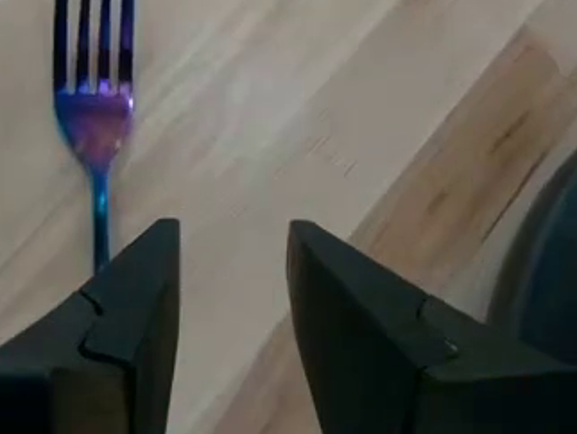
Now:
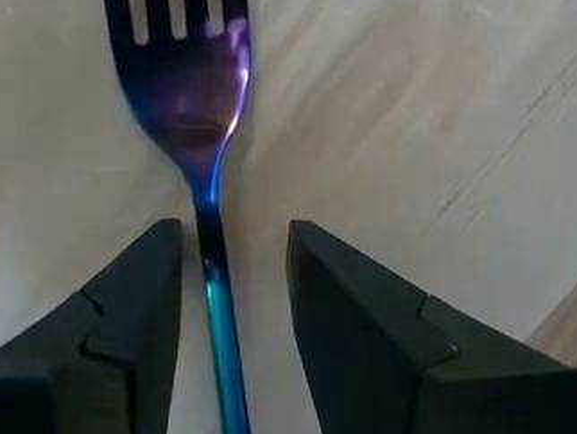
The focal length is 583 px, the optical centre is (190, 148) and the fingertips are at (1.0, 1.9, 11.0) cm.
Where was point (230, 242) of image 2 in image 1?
[110, 220]
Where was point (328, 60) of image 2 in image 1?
[174, 118]
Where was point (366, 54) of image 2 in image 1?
[195, 118]
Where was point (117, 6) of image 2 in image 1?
[59, 69]
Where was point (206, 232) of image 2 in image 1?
[98, 212]
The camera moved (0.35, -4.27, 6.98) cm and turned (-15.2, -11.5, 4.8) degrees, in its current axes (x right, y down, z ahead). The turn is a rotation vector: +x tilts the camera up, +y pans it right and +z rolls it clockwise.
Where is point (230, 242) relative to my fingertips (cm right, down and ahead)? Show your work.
Match in image 1: (110, 220)
Lens distortion: small
Corrected for the turn = (110, 220) rotated by (15.2, 11.5, -4.8) degrees = (228, 66)
Parallax in y = 66 - 242 = -176 px
Pixels from centre = 66 - 148 = -82 px
Depth = (focal length · move down - pixels from centre · move ahead) / parallax = (583 · (-4.27) - (-82) · 6.98) / (-176) = (-2489.41 - (-572.36)) / (-176) = -1917.05 / (-176) = 10.9 cm
Right of the camera = (x - centre x) · depth / focal length = (230 - 190) · 10.9 / 583 = 0.7 cm
Down from the camera = (y - centre y) · depth / focal length = (242 - 148) · 10.9 / 583 = 1.8 cm
From the fingertips = (right, down, depth) - fingertips = (0.7, 1.8, 10.9) - (1.0, 1.9, 11.0) = (-0.3, -0.1, -0.1) cm
Would closing now pinch that exact spot? yes
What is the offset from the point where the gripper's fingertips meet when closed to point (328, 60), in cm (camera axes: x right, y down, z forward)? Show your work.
Match in image 1: (174, 118)
Lens distortion: small
Corrected for the turn = (174, 118) rotated by (15.2, 11.5, -4.8) degrees = (285, -49)
Parallax in y = -49 - 60 = -109 px
Pixels from centre = -49 - 148 = -197 px
Depth = (focal length · move down - pixels from centre · move ahead) / parallax = (583 · (-4.27) - (-197) · 6.98) / (-109) = (-2489.41 - (-1375.06)) / (-109) = -1114.35 / (-109) = 10.2 cm
Right of the camera = (x - centre x) · depth / focal length = (328 - 190) · 10.2 / 583 = 2.4 cm
Down from the camera = (y - centre y) · depth / focal length = (60 - 148) · 10.2 / 583 = -1.5 cm
From the fingertips = (right, down, depth) - fingertips = (2.4, -1.5, 10.2) - (1.0, 1.9, 11.0) = (1.4, -3.4, -0.8) cm
Would closing now pinch that exact spot? no
